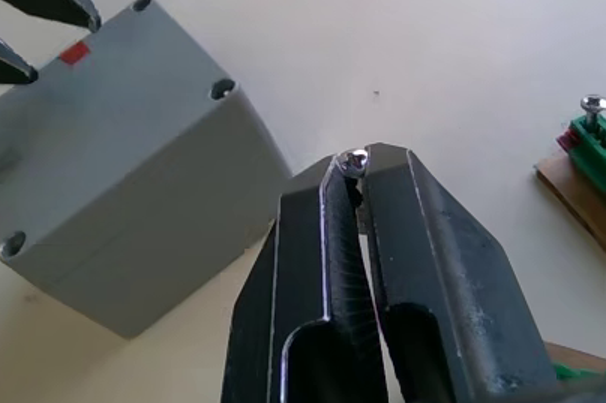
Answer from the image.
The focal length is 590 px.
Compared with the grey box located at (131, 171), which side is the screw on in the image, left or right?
right
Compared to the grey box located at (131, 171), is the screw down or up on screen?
up
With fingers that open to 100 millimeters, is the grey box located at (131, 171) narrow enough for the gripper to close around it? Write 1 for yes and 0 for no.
1
